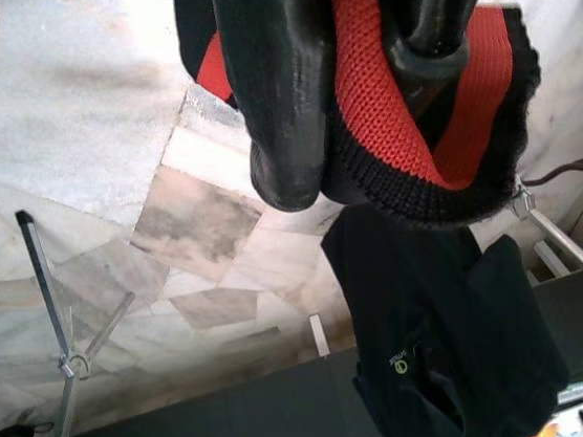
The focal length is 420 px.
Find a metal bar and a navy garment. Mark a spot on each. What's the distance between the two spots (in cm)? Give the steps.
Metal bar: pixel (26, 223), depth ≈ 98.4 cm
Navy garment: pixel (462, 370), depth ≈ 67.5 cm
Offset across the image ≈ 94.3 cm
Depth offset = 98.4 − 67.5 = 30.9 cm
Total distance = √(offset across the image² + depth offset²) = √(94.3² + 30.9²) = 99.2 cm
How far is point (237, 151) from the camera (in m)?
1.00
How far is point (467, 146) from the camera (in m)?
0.07
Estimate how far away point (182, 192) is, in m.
1.05
